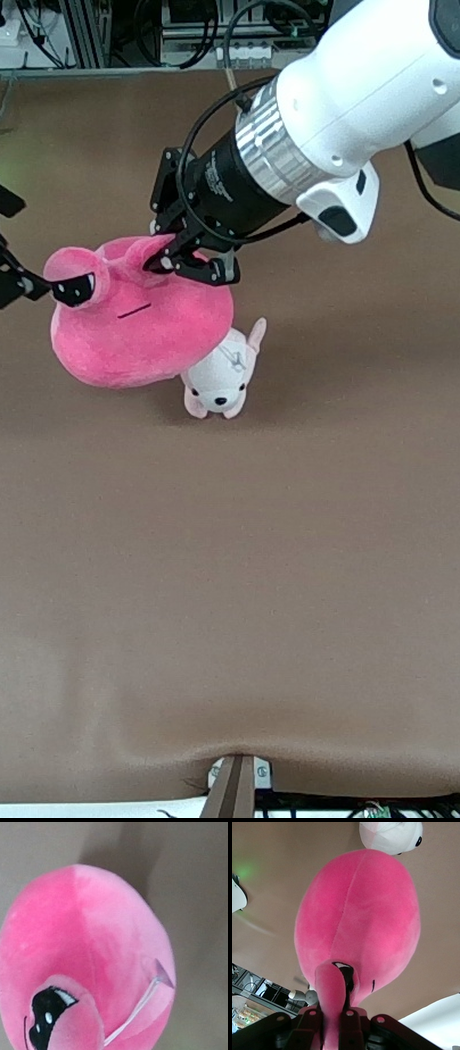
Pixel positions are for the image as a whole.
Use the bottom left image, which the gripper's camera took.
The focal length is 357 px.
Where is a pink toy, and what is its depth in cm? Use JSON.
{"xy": [82, 954], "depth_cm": 22.6}
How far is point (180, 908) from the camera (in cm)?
64.9
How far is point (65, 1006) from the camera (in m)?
0.195
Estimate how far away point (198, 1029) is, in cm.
81.2
